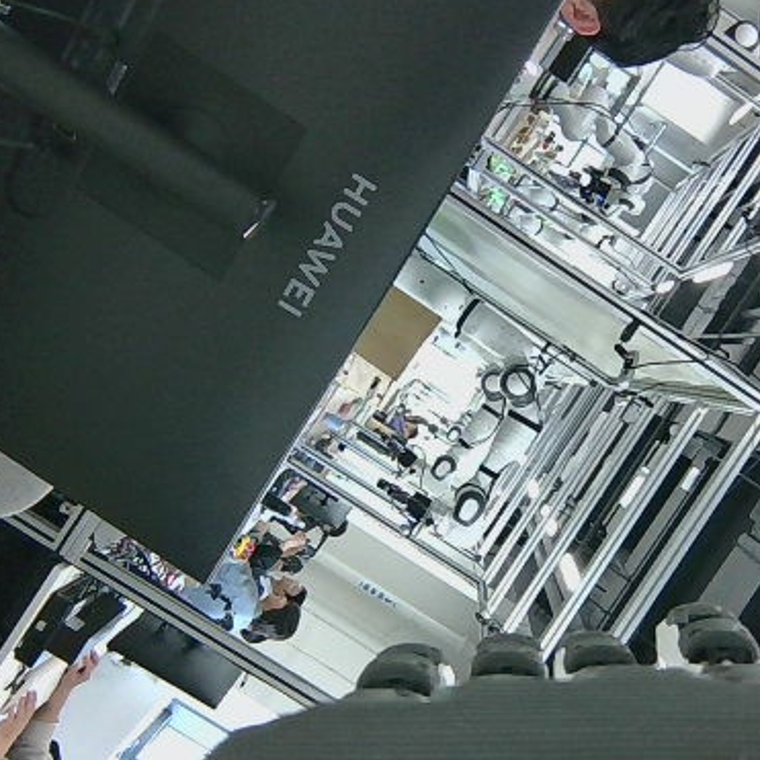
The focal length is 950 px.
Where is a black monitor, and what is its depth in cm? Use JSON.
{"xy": [146, 355], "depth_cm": 67.5}
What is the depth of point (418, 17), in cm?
62.4
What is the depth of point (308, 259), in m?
0.654
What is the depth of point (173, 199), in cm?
65.2
